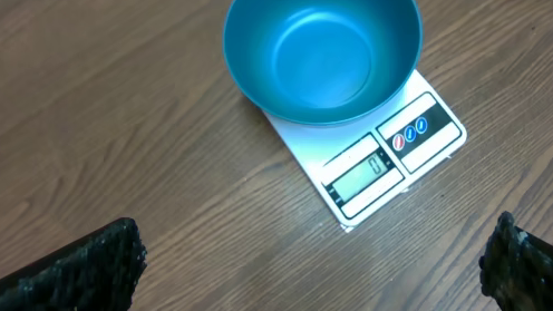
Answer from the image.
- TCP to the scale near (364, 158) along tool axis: 0.223 metres
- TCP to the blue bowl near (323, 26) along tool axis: 0.312 metres
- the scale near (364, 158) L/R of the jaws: right
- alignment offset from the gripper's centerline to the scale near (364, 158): 0.043 metres to the right; 0.122 metres down
